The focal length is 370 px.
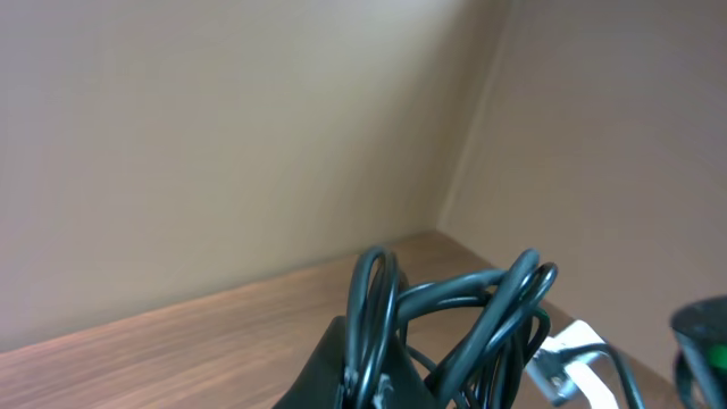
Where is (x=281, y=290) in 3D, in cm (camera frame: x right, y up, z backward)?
(-15.9, -16.3, -70.4)

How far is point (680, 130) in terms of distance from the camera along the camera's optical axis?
63.9 centimetres

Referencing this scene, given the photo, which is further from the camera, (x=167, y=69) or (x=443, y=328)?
(x=443, y=328)

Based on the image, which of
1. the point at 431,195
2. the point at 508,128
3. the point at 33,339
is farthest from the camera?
the point at 431,195

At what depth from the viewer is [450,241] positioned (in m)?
1.021

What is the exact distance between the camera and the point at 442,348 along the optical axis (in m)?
0.651

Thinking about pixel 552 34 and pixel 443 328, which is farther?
pixel 552 34

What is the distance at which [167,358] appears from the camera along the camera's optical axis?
1.720 feet

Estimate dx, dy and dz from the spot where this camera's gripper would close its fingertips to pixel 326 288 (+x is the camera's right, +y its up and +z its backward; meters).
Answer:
(-0.075, -0.132, -0.643)

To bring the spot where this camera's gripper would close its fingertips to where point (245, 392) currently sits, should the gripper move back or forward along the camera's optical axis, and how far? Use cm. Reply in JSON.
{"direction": "forward", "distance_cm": 40.7}

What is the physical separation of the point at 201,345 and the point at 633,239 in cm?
80.3

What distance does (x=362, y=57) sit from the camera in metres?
0.652

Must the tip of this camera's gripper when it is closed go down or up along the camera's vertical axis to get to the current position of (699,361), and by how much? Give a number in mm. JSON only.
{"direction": "down", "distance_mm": 42}

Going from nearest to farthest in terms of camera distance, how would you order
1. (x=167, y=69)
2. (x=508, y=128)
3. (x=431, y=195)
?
1. (x=167, y=69)
2. (x=508, y=128)
3. (x=431, y=195)

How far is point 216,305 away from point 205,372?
138 mm

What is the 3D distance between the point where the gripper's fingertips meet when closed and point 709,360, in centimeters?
18.7

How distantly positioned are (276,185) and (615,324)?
74.0 centimetres

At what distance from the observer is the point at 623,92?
0.694 meters

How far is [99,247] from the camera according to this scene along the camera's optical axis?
517mm

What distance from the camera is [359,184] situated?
31.14 inches

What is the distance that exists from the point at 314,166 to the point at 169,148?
0.251 m

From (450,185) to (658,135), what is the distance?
0.463 metres

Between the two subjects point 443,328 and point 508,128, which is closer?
point 443,328

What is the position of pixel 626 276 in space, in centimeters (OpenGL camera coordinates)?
(52.4, -14.3, -72.9)

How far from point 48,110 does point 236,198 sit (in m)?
0.268

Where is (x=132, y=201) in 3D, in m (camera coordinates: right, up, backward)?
(-0.329, 0.005, -0.517)

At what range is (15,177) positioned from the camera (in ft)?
1.393
